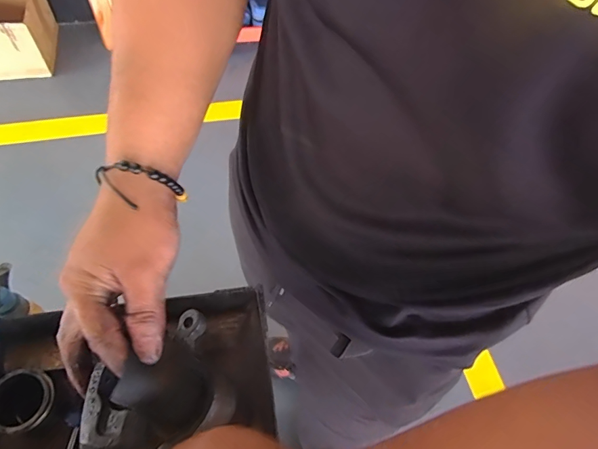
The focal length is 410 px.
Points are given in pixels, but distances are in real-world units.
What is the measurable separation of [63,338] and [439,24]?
30.3 cm

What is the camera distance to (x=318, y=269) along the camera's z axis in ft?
1.13

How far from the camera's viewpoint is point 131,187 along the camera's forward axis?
265 mm

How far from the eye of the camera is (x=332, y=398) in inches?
21.10

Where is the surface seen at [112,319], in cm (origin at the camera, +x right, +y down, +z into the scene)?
(-12.0, 6.1, 25.7)

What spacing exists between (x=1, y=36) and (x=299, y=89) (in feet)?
5.83

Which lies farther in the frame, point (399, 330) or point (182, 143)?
point (399, 330)

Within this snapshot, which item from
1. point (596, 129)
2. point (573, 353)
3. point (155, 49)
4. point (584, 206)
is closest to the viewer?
point (596, 129)

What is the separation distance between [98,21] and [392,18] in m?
1.90

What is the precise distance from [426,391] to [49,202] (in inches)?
57.97

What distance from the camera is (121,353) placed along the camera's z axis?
0.25 metres

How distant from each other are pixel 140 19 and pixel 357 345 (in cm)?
34.5

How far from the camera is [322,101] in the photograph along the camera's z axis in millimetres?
245

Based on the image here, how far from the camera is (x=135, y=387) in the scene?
9.84 inches

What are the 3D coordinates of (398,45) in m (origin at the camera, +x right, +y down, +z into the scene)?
(0.043, -0.078, 0.179)

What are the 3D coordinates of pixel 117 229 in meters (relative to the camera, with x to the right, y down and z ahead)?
(-0.116, 0.003, 0.257)

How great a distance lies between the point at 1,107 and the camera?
1.56 m

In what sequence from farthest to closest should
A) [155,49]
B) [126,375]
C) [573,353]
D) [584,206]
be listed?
[573,353], [155,49], [126,375], [584,206]

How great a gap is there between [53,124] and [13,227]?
44.0 cm

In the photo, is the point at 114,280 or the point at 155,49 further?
the point at 155,49

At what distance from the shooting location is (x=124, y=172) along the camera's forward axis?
266 millimetres

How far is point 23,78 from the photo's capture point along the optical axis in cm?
161.8

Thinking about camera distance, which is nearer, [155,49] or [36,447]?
[155,49]
